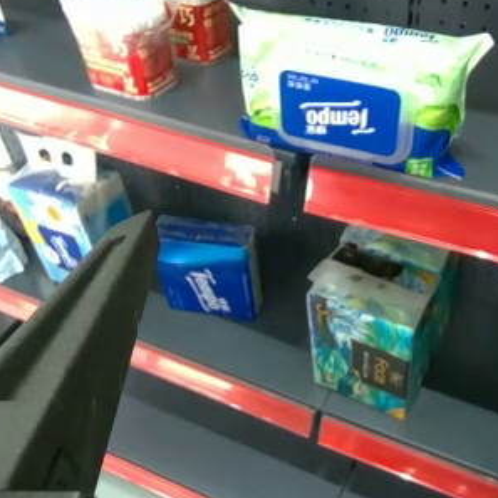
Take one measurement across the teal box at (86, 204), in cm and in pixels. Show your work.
True size ≈ 14.2 cm
Edges: (29, 234), (121, 186)
Apparent size = √((121 - 29)² + (234 - 186)²) = 104 px
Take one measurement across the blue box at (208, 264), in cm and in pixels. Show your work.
True size ≈ 12.9 cm
Edges: (203, 311), (214, 223)
Apparent size = √((214 - 203)² + (311 - 223)²) = 89 px
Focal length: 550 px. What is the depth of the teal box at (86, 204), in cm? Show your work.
Depth = focal length × true size / apparent size = 550 × 14.2 / 104 = 75.1 cm
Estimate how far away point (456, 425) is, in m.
0.691
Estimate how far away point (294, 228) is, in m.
0.881
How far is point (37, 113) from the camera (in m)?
0.533
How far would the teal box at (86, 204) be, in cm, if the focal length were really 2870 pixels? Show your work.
Depth = focal length × true size / apparent size = 2870 × 14.2 / 104 = 391.9 cm
